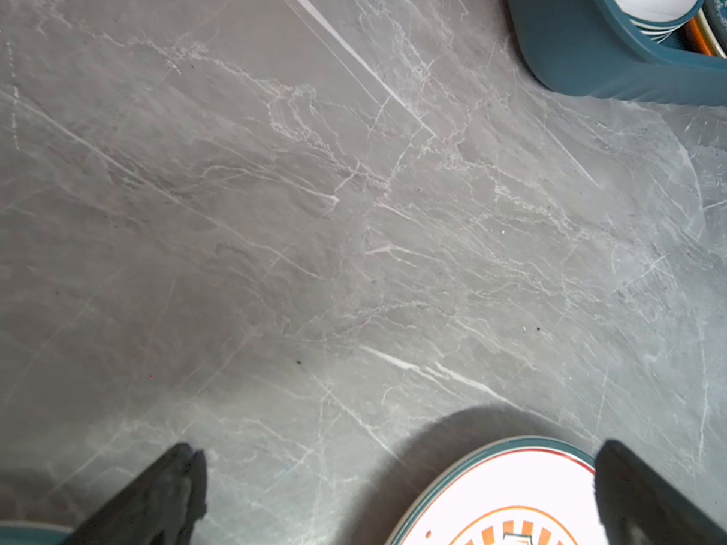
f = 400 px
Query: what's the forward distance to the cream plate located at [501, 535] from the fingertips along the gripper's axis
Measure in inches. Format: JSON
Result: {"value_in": 2.0}
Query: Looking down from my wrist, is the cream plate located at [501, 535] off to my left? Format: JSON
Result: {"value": false}
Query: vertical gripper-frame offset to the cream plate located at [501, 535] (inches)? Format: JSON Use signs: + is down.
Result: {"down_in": 4.7}
